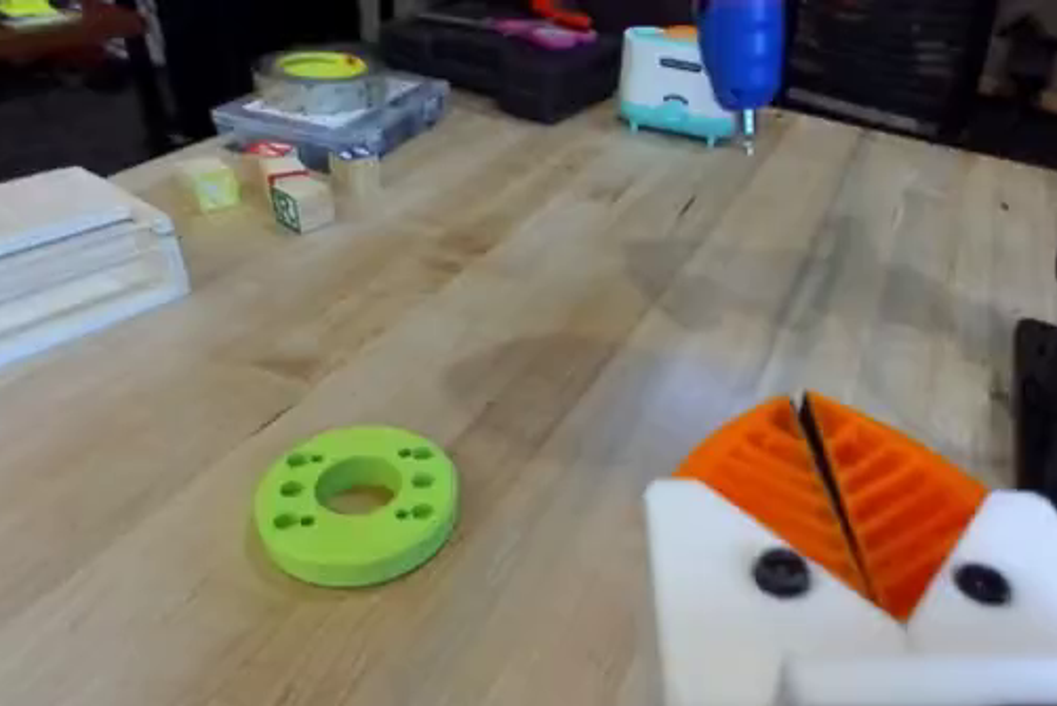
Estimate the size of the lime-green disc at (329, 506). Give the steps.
Physical size: about 8.7 cm
Opposite edges: (255, 506), (455, 506)
Apparent size = 455 - 255 = 200 px
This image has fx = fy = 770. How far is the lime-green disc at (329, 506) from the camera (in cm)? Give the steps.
Depth = focal length * physical size / apparent size = 770 * 8.7 / 200 = 33.5 cm
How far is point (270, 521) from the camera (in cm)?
33.3
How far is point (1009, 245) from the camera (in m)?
0.688
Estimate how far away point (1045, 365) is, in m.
0.474
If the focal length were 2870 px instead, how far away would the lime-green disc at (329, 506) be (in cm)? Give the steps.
Depth = focal length * physical size / apparent size = 2870 * 8.7 / 200 = 124.8 cm
